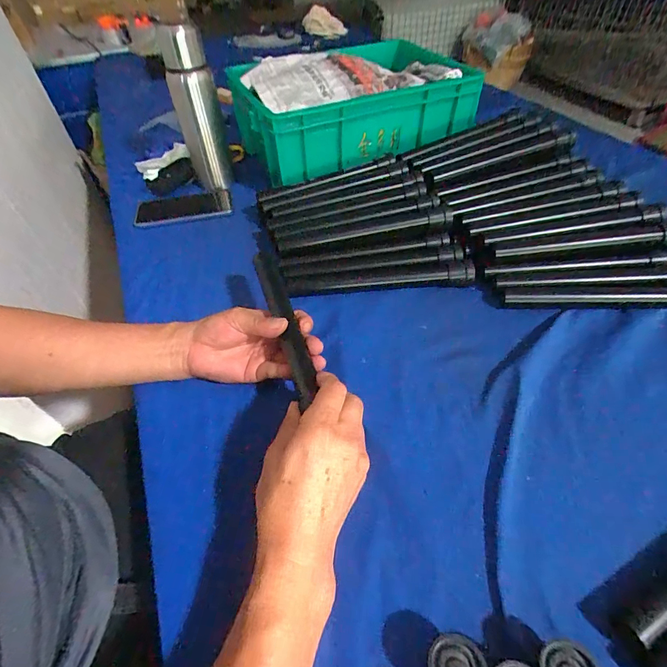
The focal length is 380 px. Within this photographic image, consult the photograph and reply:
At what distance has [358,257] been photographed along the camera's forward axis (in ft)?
1.748

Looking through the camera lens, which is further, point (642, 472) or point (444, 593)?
point (642, 472)

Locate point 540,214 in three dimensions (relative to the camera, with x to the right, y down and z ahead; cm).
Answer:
(29.5, -17.0, 54.5)

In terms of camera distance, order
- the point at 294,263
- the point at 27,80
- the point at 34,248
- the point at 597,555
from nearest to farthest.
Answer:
1. the point at 597,555
2. the point at 294,263
3. the point at 34,248
4. the point at 27,80

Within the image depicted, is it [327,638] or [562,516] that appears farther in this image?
[562,516]

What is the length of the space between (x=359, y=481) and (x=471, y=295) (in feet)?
0.995

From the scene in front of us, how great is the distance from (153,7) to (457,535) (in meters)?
2.843

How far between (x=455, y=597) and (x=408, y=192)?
0.509 m

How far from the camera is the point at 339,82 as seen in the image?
2.013ft

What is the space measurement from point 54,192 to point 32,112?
0.233m

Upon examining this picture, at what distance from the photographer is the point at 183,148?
715 millimetres

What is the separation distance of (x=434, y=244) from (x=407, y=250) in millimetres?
41

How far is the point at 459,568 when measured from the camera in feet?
0.993

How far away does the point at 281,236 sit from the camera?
1.772ft

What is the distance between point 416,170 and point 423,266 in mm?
193

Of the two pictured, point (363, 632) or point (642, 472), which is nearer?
point (363, 632)

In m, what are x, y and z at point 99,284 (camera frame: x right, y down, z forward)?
(-0.810, -0.168, 1.327)

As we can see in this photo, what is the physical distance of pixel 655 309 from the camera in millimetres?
467

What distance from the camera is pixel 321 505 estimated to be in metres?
0.263

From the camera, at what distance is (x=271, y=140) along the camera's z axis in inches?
22.87

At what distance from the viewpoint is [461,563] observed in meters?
0.305

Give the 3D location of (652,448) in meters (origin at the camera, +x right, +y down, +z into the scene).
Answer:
(0.303, 0.109, 0.365)

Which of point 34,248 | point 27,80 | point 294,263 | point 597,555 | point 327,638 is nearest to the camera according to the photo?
point 327,638
